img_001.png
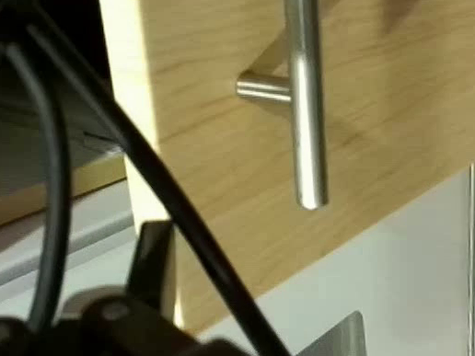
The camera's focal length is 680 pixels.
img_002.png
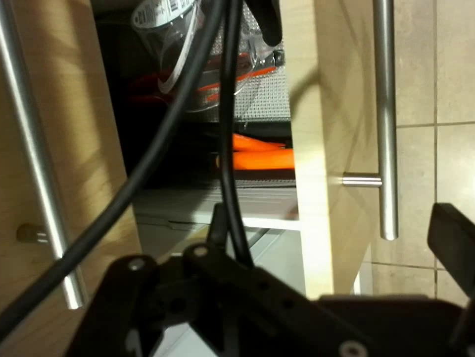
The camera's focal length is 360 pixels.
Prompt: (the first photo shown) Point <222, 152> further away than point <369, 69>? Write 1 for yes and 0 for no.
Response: 0

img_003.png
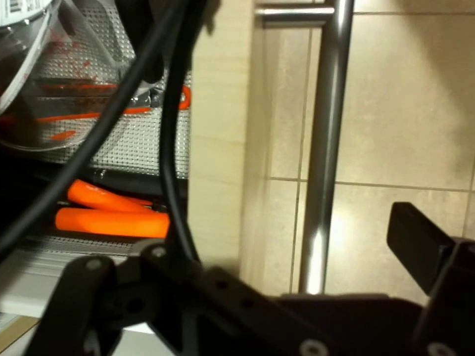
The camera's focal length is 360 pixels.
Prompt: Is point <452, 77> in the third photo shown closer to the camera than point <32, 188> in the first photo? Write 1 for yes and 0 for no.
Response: 0

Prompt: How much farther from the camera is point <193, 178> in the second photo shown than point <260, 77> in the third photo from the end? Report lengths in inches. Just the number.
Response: 10

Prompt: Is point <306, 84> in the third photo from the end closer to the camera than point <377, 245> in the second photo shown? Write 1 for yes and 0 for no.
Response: 1

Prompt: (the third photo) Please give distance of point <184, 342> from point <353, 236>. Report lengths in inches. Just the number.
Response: 32

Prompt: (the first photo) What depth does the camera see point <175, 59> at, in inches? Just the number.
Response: 9

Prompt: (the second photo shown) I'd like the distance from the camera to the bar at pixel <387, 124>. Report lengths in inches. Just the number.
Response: 9

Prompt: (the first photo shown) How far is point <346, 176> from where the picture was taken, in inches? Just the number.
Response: 12

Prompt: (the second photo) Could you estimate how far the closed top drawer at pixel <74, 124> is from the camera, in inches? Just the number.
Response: 9

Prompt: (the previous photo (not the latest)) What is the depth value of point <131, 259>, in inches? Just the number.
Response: 4

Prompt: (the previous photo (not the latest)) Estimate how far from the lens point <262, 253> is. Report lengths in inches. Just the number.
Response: 14

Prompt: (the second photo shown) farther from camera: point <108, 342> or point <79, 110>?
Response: point <79, 110>

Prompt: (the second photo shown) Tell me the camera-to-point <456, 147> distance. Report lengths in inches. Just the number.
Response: 32

